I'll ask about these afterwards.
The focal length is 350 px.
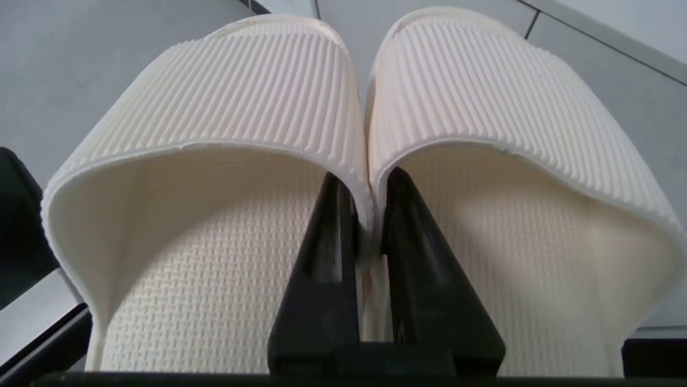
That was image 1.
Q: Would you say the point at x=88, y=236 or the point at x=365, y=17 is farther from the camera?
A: The point at x=365, y=17
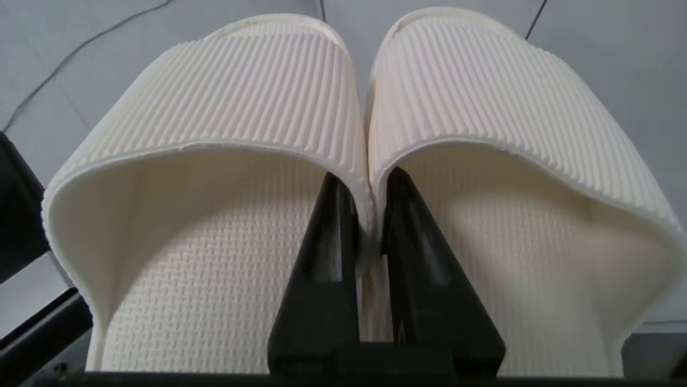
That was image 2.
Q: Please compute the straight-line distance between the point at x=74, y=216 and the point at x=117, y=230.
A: Around 17 mm
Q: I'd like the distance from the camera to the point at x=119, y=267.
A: Around 124 mm
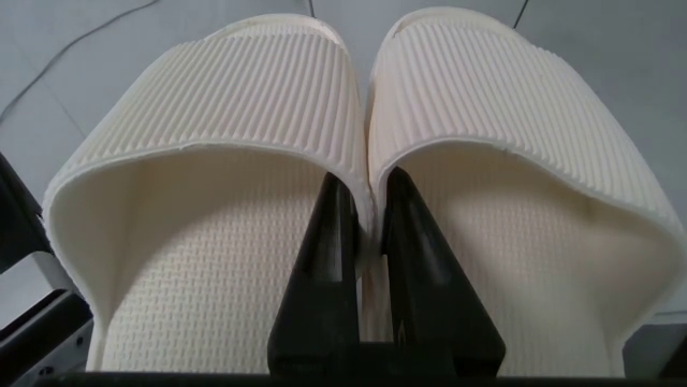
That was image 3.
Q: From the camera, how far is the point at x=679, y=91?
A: Around 368 mm
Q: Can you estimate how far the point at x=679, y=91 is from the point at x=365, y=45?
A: Around 362 mm
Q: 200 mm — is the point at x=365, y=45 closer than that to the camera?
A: No
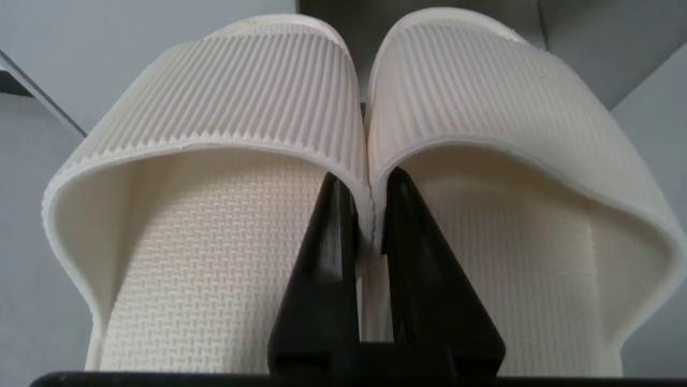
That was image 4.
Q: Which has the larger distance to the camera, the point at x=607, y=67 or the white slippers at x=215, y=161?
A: The point at x=607, y=67
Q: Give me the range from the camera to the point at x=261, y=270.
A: Around 124 mm
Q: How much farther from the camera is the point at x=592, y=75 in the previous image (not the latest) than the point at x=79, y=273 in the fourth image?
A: 264 mm
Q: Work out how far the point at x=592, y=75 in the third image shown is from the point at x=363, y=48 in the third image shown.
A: Around 283 mm
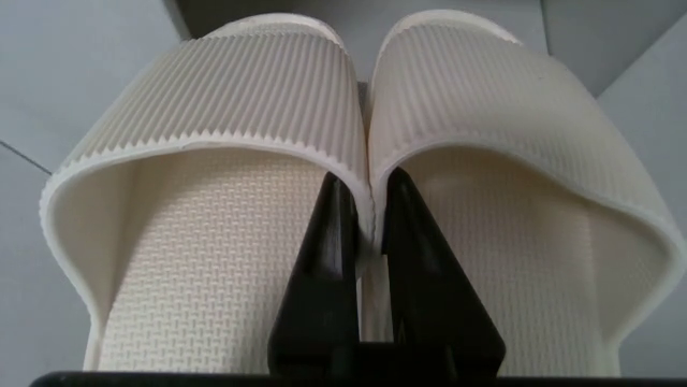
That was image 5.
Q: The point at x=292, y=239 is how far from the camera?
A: Around 126 mm
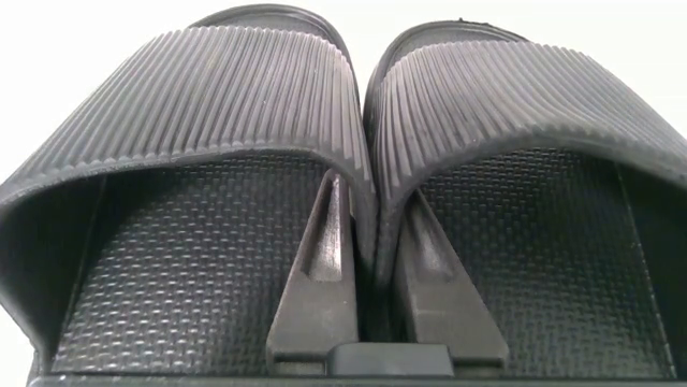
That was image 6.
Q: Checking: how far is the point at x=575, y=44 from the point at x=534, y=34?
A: Around 27 mm
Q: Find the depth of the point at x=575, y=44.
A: Around 227 mm
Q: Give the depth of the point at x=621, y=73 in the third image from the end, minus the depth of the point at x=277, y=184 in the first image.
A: 154 mm
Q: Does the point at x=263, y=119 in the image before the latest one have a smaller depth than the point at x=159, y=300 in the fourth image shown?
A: Yes
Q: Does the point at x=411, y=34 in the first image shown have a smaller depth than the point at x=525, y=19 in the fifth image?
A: Yes
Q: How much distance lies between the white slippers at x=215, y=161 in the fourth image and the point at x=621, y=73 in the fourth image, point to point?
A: Around 336 mm
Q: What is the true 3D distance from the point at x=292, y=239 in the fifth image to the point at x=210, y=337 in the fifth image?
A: Around 42 mm
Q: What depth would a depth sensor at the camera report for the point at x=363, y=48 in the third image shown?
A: Around 500 mm
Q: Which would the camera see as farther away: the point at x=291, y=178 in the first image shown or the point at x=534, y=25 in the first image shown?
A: The point at x=534, y=25 in the first image shown
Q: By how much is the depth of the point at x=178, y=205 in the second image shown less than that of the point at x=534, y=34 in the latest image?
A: 105 mm
